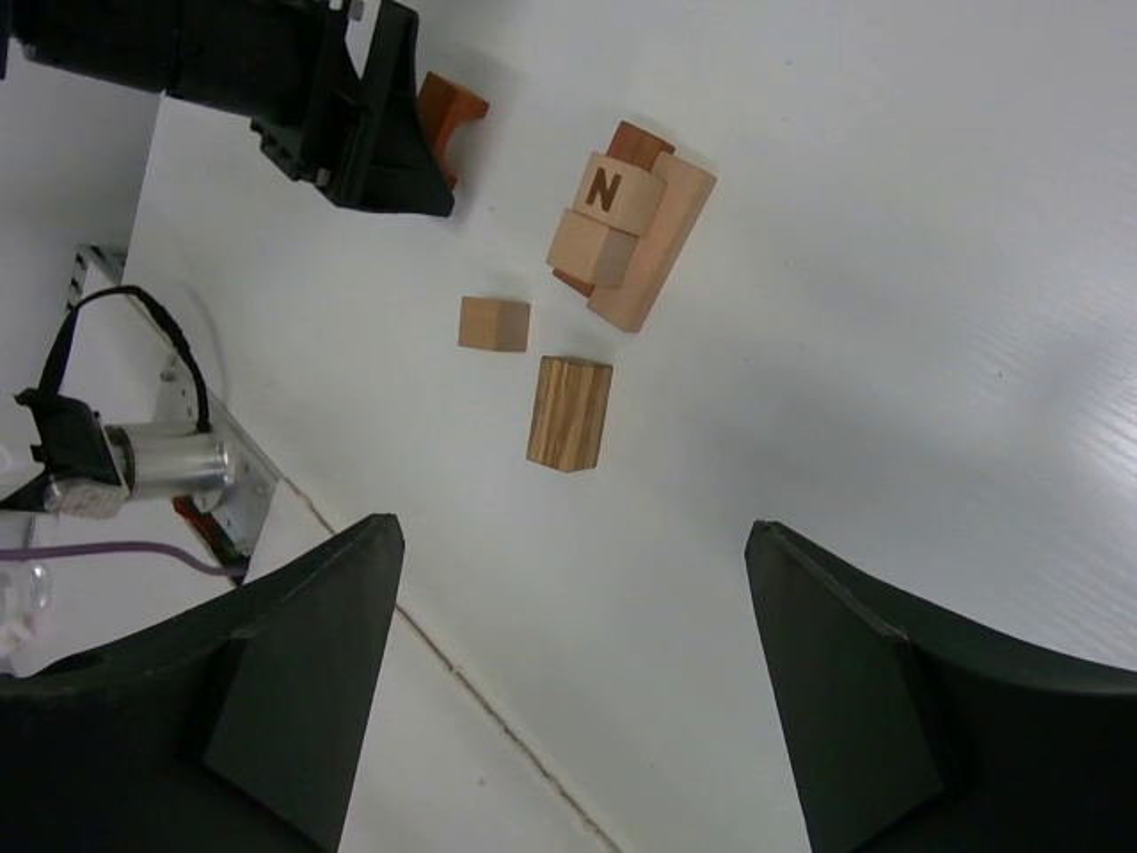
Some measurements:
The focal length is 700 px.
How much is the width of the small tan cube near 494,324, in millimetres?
roughly 40 millimeters
